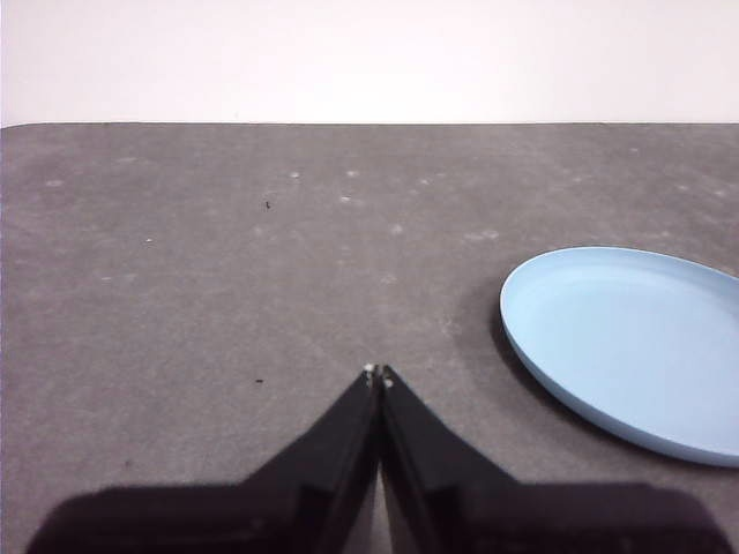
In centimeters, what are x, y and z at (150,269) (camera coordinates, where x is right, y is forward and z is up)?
(-17.1, 39.6, 0.6)

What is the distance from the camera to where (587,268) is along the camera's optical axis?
400mm

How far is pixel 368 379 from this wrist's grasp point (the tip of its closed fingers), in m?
0.013

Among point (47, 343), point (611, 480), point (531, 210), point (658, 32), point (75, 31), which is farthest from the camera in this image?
point (658, 32)

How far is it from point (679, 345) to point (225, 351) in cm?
29.0

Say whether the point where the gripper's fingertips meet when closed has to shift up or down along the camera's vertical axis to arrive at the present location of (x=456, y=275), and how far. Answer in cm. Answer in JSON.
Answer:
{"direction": "up", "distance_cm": 2.9}

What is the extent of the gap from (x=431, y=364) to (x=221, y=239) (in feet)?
0.726

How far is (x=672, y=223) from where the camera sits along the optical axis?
52.3 cm

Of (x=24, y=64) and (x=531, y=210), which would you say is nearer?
(x=531, y=210)

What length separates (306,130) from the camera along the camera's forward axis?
0.718 m

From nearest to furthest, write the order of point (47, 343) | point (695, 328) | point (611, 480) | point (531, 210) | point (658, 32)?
1. point (611, 480)
2. point (47, 343)
3. point (695, 328)
4. point (531, 210)
5. point (658, 32)

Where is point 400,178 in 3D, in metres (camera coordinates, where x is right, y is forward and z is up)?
(0.024, 0.589, 0.112)

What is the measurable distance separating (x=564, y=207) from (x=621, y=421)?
1.078 feet

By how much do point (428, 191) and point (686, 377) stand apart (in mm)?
316

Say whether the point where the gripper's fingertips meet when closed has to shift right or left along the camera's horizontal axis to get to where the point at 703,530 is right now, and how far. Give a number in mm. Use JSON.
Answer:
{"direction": "right", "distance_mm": 32}

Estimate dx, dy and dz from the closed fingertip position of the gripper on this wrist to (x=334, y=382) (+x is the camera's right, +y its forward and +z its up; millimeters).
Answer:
(-26, 171, -34)

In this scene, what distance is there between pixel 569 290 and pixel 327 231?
209 mm

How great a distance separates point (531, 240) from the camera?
1.557 feet

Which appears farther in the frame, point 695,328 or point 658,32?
point 658,32

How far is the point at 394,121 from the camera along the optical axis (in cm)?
76.9

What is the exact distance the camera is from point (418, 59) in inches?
28.73

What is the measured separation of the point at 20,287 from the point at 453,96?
602mm

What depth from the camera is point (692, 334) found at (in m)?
0.354

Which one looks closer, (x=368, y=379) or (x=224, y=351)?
(x=368, y=379)

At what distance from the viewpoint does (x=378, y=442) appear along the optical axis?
114 millimetres

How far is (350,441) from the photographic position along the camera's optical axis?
92mm

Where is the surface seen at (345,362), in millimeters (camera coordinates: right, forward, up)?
(-20, 319, -52)
